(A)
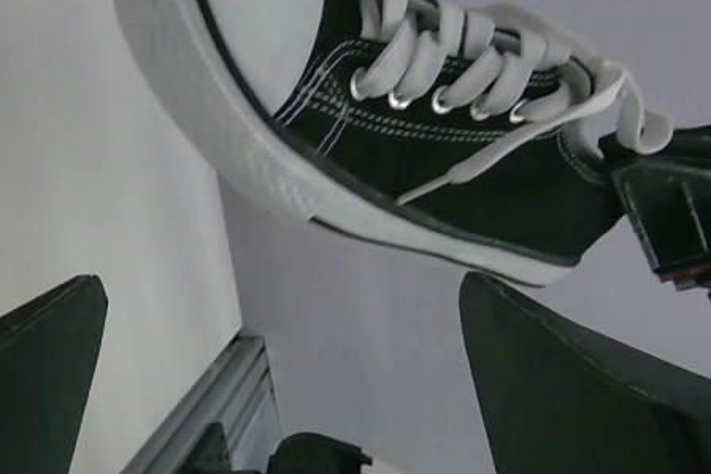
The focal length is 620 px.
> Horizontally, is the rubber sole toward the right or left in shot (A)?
Left
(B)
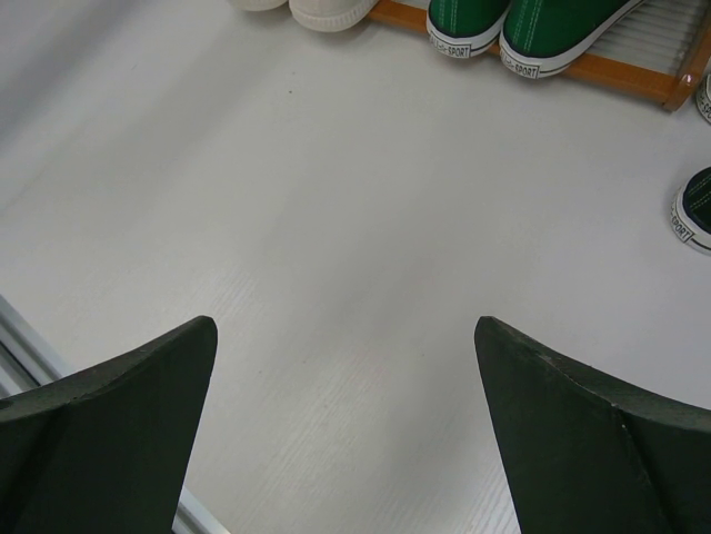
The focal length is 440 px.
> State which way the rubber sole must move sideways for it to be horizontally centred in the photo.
Left
